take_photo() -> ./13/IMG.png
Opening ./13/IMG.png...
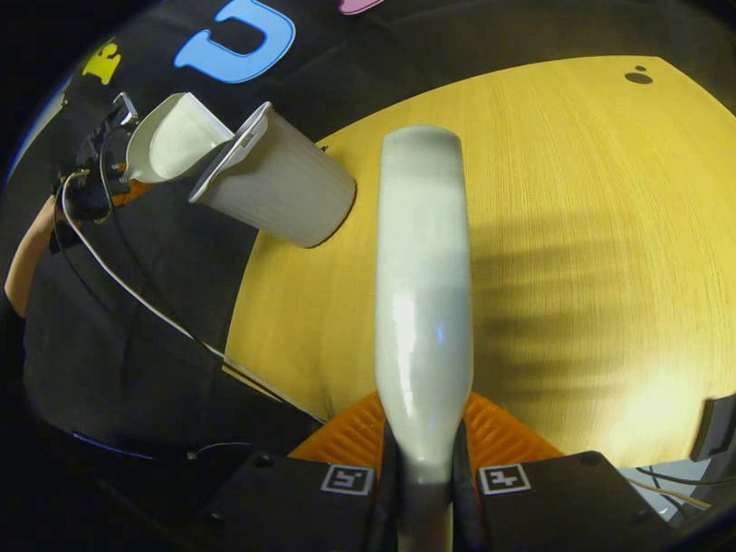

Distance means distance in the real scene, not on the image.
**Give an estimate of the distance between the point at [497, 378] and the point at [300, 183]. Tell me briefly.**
Estimated: 0.416 meters.

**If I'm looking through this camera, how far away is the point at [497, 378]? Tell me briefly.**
Its depth is about 0.253 meters.

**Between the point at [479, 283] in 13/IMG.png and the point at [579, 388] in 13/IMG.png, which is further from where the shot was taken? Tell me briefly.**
The point at [479, 283] in 13/IMG.png is deeper.

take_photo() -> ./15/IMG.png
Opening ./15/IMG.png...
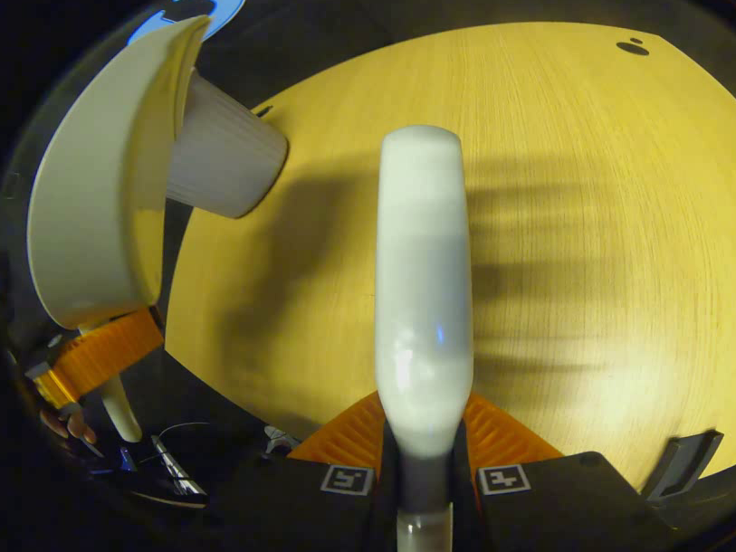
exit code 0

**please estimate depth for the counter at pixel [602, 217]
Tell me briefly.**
0.170 meters from the camera.

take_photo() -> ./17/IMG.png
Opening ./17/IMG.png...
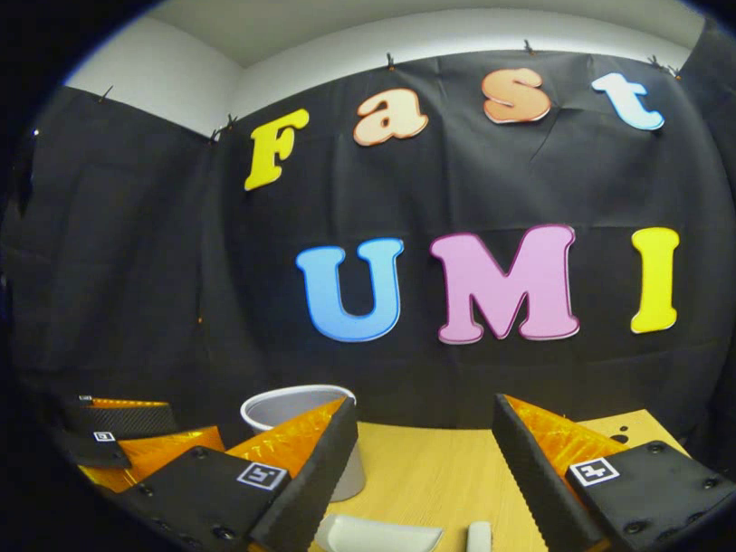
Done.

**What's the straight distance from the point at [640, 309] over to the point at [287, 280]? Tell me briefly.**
Around 0.749 meters, point to point.

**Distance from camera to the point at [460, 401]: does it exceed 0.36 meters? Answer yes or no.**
yes

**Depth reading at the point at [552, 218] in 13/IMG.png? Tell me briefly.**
The camera is 0.269 meters from the point at [552, 218] in 13/IMG.png.

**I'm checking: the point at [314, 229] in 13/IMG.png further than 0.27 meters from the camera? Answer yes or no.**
yes

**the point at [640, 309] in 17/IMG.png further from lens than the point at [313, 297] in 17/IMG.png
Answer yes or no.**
no

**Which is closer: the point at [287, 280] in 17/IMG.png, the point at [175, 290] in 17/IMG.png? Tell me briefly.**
It's the point at [287, 280] in 17/IMG.png.

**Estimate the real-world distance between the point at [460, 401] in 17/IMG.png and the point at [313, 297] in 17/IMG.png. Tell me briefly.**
About 0.398 meters apart.

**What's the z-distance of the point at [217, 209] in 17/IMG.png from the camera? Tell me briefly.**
I'd say 0.784 meters.

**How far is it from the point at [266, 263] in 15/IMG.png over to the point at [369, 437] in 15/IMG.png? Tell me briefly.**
They're about 0.329 meters apart.

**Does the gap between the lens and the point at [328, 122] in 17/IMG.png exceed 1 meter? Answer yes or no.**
no

